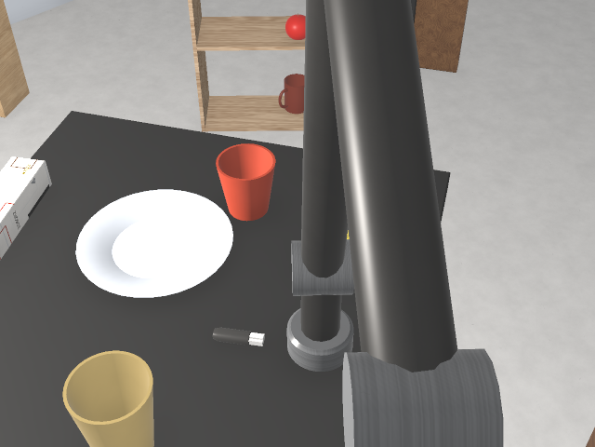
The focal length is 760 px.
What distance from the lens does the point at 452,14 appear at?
8.652ft

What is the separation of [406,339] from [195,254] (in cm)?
63.4

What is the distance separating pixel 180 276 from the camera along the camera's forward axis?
88.5 centimetres

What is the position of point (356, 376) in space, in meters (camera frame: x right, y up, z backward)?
(0.023, -0.061, -0.302)

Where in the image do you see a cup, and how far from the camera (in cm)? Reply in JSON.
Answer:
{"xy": [246, 192], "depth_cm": 92.5}

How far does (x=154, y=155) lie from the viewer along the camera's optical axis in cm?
106.8

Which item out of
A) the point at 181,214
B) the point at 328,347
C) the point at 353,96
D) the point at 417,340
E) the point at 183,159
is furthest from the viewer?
the point at 183,159

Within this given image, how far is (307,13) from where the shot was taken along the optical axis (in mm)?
459

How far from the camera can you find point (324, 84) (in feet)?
1.61

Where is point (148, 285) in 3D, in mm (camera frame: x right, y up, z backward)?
(-171, -71, -872)

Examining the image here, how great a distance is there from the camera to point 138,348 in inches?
32.22

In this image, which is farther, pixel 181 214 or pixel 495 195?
pixel 495 195

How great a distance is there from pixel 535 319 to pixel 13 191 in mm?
1393

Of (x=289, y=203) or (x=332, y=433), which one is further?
(x=289, y=203)

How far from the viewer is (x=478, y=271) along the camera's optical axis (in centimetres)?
204.6

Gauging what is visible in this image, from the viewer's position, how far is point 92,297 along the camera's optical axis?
873 millimetres

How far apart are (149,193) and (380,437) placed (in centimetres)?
73.7
